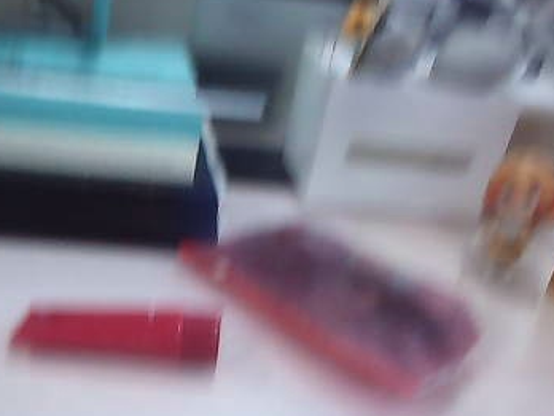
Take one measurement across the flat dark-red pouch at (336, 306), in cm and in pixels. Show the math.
Actual size: about 19.2 cm
Edges: (212, 246), (459, 366)
Size in the image = sqrt((459 - 212)^2 + (366 - 246)^2) = 275 px
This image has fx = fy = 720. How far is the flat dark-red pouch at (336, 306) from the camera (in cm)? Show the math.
Depth = focal length * actual size / size in the image = 720 * 19.2 / 275 = 50.3 cm
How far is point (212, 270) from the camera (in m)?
0.522
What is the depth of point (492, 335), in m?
0.526
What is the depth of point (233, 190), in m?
0.684
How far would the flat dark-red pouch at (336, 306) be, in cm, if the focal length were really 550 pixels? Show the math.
Depth = focal length * actual size / size in the image = 550 * 19.2 / 275 = 38.4 cm
